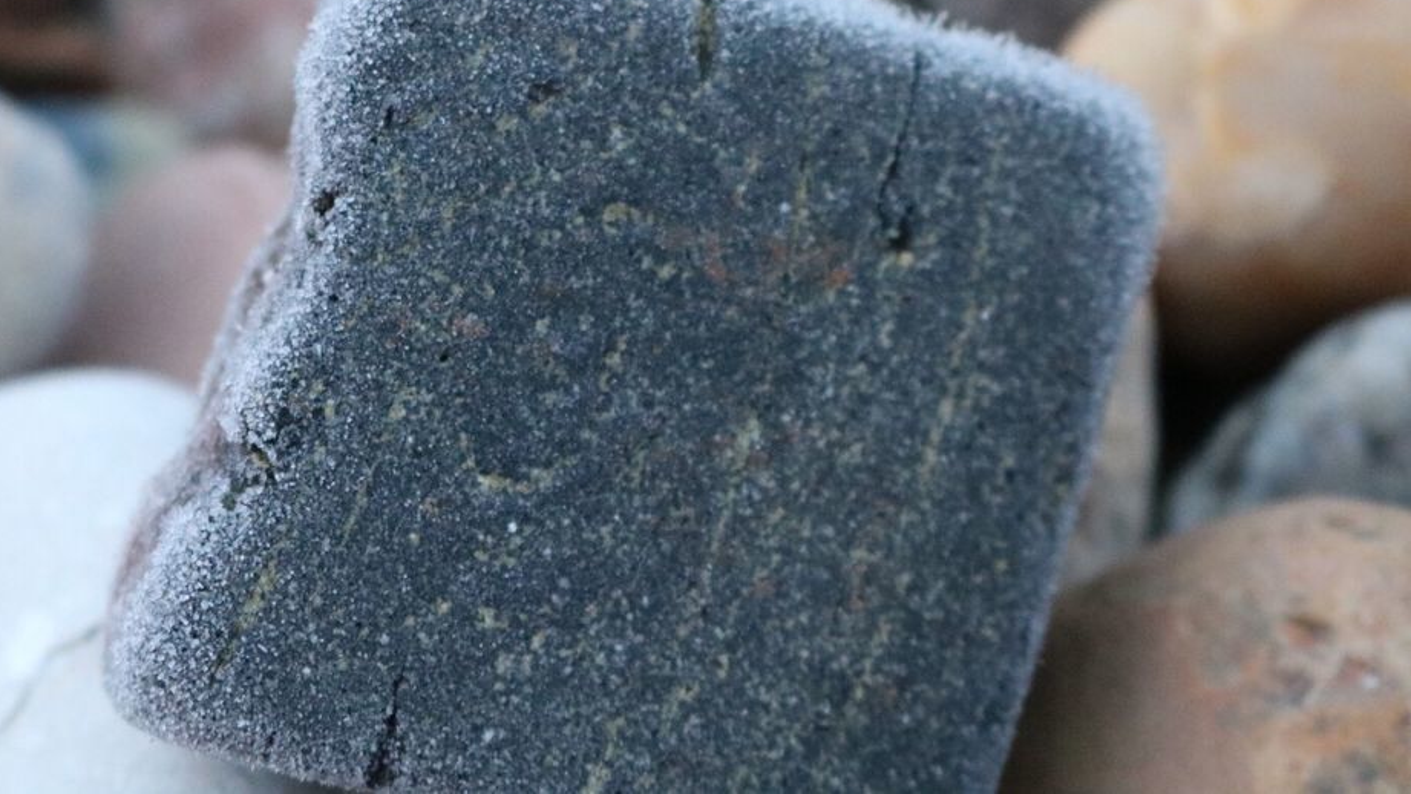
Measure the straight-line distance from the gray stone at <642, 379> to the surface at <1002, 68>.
1.9 cm.
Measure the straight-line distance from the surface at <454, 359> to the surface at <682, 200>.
1.1 cm.
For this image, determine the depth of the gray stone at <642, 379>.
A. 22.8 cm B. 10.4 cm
B
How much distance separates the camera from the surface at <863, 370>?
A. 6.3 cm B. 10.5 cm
B
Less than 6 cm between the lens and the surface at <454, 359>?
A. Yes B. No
B
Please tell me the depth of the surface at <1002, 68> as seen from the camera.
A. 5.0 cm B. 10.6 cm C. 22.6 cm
B
